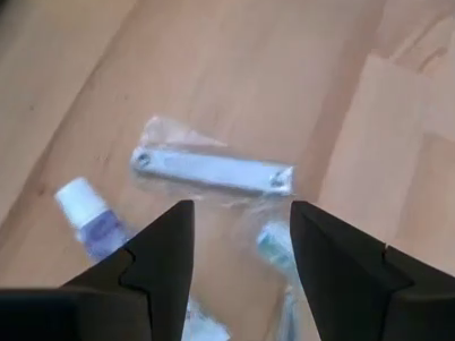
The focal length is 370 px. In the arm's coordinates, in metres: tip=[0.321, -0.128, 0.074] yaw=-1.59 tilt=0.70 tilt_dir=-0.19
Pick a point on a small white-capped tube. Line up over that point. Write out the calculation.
Small white-capped tube: at (89, 212)
Going straight down, the gripper lands at: (210, 245)
Error right in the image ≈ -0.057 m
Error up in the image ≈ 0.012 m
Image right, in the arm's axes = (cos(yaw), sin(yaw)) = (cos(-1.59), sin(-1.59)) = (-0.019, -1.000)
Image up, in the arm's axes = (-sin(yaw), cos(yaw)) = (1.000, -0.019)
Move = error right × image right + error up × image up = -0.057 × (-0.019, -1.000) + 0.012 × (1.000, -0.019) = (0.013, 0.057) m
Goal = tip + move = (0.321, -0.128) + (0.013, 0.057) = (0.334, -0.071) m
Length of the move = √(0.013² + 0.057²) = 0.058 m
Lined up before the move (within 0.02 m)? 0.058 ≥ 0.02, so no
